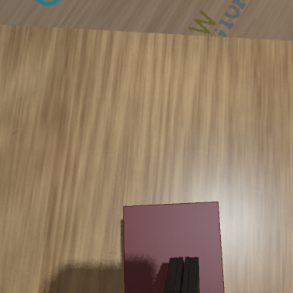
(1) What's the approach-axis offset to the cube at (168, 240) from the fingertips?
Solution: About 30 millimetres.
